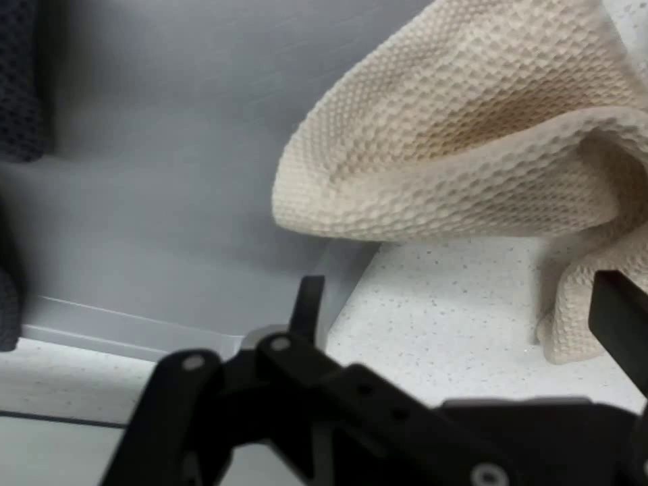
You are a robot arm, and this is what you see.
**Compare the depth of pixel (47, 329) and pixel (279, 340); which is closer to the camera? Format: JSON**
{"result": "pixel (279, 340)"}

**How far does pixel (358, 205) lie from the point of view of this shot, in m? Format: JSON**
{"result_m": 0.169}

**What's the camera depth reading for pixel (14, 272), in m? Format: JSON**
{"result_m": 0.282}

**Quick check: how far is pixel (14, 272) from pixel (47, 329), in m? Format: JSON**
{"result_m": 0.044}

